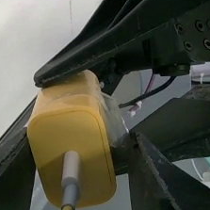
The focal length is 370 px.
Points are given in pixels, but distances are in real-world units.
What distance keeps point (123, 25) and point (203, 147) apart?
0.06 metres

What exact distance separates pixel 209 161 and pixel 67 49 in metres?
0.78

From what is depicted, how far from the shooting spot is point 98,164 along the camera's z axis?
0.13 metres

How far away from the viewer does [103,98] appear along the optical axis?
14.4 cm

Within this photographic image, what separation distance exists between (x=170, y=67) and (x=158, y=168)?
0.41 metres

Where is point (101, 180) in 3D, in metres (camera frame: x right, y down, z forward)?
(-0.001, 0.028, 0.137)

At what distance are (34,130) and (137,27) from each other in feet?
0.17

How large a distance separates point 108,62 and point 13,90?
0.603 ft

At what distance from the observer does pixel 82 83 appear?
0.15 metres

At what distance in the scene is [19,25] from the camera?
42.3cm

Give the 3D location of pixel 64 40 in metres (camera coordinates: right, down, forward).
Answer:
(-0.054, -0.086, 0.491)

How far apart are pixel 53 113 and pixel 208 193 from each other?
6.1 centimetres

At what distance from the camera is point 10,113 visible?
0.40 m

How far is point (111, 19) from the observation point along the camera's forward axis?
0.546ft

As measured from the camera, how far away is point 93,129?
5.06 inches

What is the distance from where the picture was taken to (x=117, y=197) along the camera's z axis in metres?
0.56

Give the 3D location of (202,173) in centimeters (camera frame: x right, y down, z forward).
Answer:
(22.5, 15.9, 86.4)

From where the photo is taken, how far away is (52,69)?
0.15 metres
